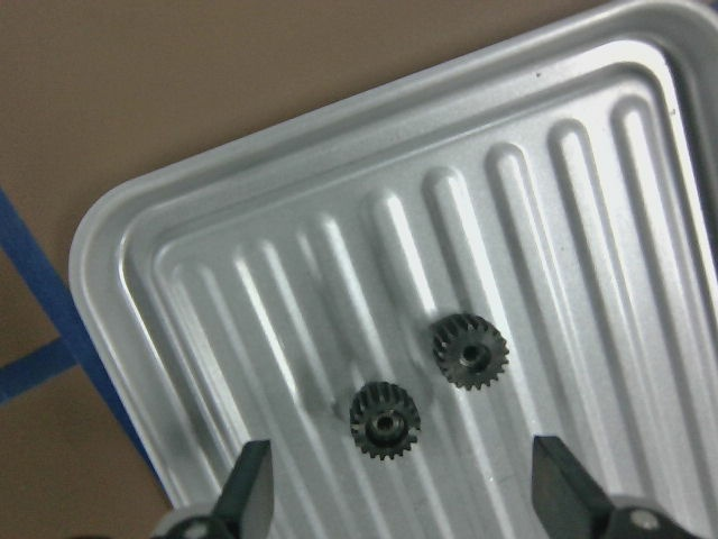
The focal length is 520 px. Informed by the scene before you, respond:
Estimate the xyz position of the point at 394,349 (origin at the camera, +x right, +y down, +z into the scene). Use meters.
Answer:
(0.011, 0.026, 0.170)

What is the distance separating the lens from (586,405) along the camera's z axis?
0.581 feet

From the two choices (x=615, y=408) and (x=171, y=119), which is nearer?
(x=171, y=119)

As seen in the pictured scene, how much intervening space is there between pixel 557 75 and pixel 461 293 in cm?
7.2

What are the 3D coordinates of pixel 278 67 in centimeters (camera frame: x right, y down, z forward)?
(-2.4, -5.9, 15.4)

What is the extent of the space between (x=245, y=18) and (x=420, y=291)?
96 millimetres

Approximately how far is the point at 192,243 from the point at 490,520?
139 mm

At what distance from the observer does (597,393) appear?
17.7 centimetres

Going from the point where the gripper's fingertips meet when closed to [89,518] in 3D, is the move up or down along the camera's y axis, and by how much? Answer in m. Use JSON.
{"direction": "down", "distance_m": 0.027}

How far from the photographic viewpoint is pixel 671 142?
16.3 cm

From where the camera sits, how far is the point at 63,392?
0.168 meters

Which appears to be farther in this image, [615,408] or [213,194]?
[615,408]

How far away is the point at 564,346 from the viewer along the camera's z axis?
0.567 feet

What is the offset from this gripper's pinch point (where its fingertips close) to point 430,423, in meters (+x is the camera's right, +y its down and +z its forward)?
(0.011, -0.006, 0.015)

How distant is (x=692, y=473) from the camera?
18.5cm

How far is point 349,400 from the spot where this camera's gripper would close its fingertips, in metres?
0.024

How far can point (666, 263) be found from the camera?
6.69 inches

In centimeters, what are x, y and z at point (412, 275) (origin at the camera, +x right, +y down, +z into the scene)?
(1.6, 0.2, 16.5)

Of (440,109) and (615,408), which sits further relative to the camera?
(615,408)

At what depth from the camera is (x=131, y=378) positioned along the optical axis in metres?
0.159

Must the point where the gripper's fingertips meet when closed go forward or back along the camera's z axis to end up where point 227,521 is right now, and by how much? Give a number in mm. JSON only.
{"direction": "back", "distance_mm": 49}

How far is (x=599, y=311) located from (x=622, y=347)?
1.5 centimetres

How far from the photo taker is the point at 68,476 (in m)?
0.173

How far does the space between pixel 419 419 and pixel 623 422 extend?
7.4cm

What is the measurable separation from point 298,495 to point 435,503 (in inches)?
1.86
